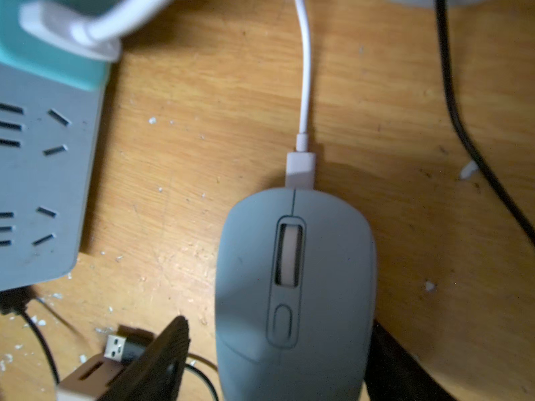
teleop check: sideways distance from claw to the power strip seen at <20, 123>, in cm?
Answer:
10.0 cm left
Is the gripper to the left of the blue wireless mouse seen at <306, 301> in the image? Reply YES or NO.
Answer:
YES
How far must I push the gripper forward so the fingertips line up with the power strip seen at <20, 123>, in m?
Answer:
0.030 m
